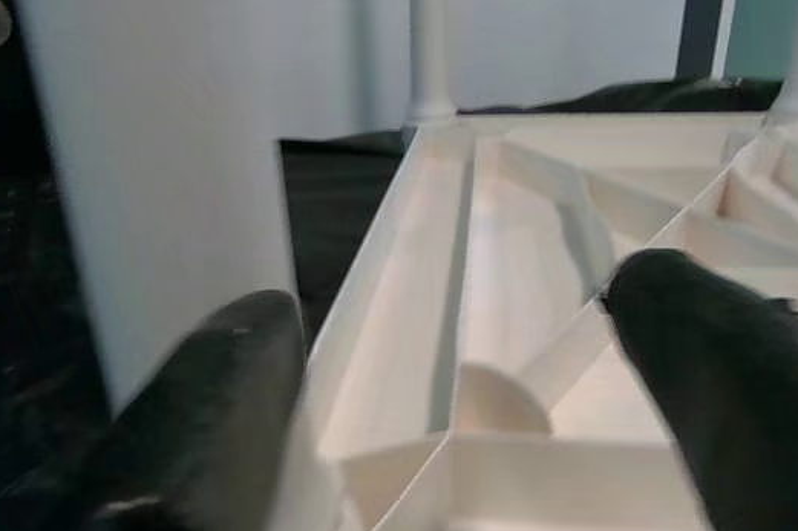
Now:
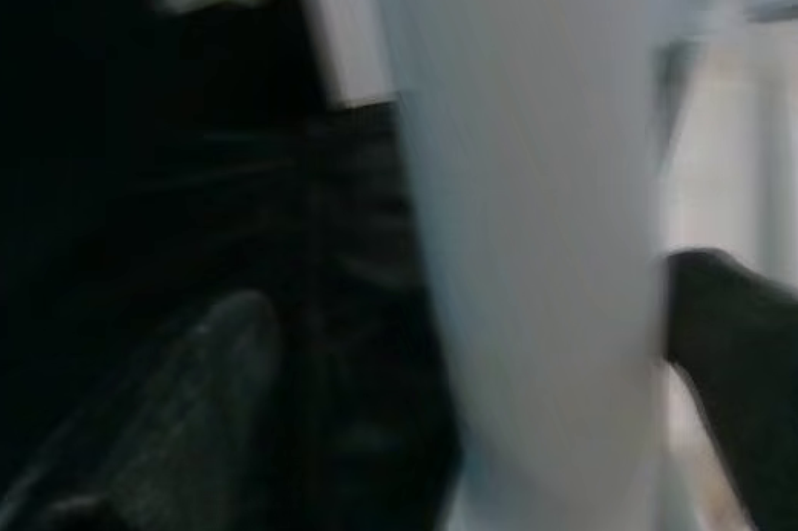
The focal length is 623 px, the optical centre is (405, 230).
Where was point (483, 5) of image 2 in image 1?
[109, 52]
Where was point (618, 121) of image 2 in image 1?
[217, 139]
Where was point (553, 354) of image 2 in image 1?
[185, 313]
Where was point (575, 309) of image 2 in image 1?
[198, 277]
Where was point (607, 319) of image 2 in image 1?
[223, 283]
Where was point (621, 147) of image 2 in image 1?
[222, 157]
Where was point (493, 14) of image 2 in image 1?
[118, 59]
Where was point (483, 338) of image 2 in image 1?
[130, 306]
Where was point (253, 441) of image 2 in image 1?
on the gripper
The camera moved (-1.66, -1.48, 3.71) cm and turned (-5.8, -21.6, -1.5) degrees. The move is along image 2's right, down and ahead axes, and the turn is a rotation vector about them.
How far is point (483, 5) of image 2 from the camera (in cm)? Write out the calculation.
Match in image 1: (109, 52)
Lens distortion: small
Without the rotation = (109, 52) rotated by (5.8, 21.6, 1.5) degrees = (364, -3)
Shift in x = 364 - 483 = -119 px
Pixels from centre = 364 - 405 = -41 px
Depth = (focal length * move right - pixels from centre * move ahead) / shift = (623 * (-1.66) - (-41) * 3.71) / (-119) = (-1034.18 - (-152.11)) / (-119) = -882.07 / (-119) = 7.4 cm
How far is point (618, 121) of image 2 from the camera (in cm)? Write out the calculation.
Match in image 1: (217, 139)
Lens distortion: small
Without the rotation = (217, 139) rotated by (5.8, 21.6, 1.5) degrees = (459, 76)
Shift in x = 459 - 618 = -159 px
Pixels from centre = 459 - 405 = 54 px
Depth = (focal length * move right - pixels from centre * move ahead) / shift = (623 * (-1.66) - 54 * 3.71) / (-159) = (-1034.18 - 200.34) / (-159) = -1234.52 / (-159) = 7.8 cm
